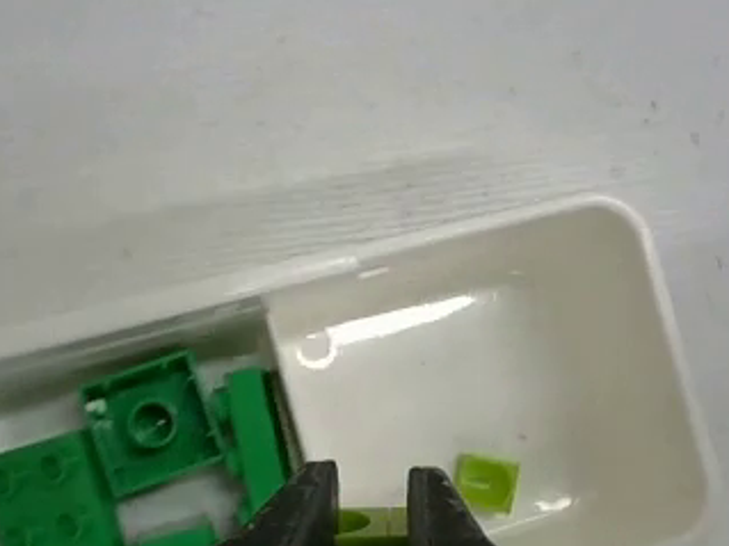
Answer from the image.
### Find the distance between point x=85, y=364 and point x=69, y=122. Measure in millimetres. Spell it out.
Eighty-four millimetres

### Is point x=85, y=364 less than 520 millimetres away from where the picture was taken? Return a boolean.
True

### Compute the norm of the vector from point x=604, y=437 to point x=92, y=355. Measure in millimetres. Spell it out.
One hundred fifty-four millimetres

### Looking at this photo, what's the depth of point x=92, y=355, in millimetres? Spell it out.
Two hundred twenty-seven millimetres

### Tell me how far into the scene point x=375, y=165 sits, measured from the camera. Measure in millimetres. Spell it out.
Two hundred ninety-three millimetres

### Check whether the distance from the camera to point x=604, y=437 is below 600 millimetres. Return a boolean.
True

